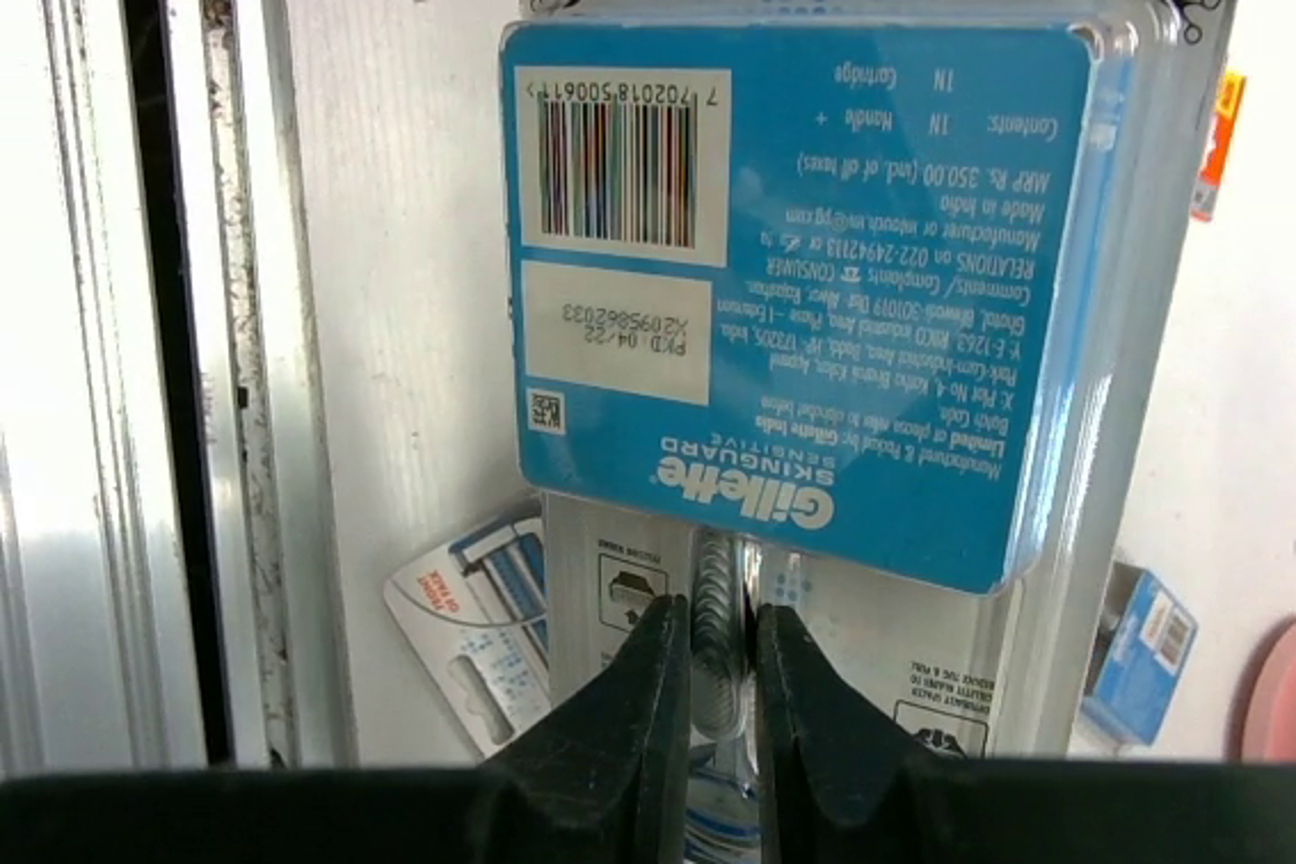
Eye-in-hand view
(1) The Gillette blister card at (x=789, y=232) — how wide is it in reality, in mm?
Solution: 80mm
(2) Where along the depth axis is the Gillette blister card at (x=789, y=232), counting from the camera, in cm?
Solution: 11.6cm
